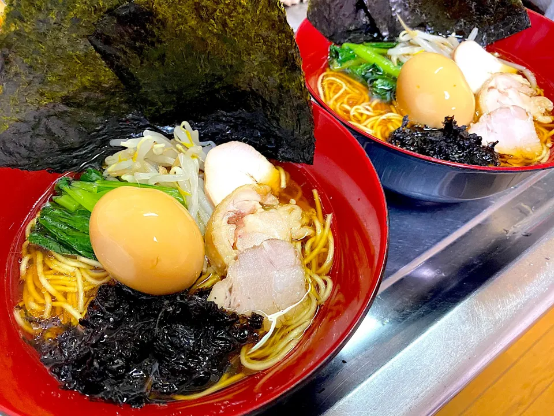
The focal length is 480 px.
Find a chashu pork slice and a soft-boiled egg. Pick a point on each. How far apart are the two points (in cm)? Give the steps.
Chashu pork slice: at (262, 279), depth ~ 21.8 cm
Soft-boiled egg: at (146, 240), depth ~ 20.1 cm
Difference across the image ~ 5.1 cm
Depth difference = 21.8 - 20.1 = 1.7 cm
Straight-line distance = sqrt(difference across the image**2 + depth difference**2) = sqrt(5.1**2 + 1.7**2) = 5.4 cm
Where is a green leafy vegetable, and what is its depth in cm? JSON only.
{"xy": [77, 212], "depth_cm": 23.3}
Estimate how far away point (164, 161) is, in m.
0.256
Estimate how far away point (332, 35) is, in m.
0.338
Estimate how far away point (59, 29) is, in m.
0.210
